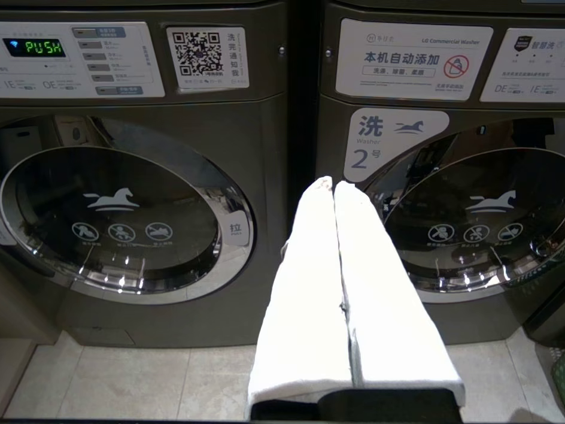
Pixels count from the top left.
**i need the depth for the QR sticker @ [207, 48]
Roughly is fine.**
roughly 0.52 metres

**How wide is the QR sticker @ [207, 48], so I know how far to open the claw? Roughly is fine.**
roughly 0.10 metres

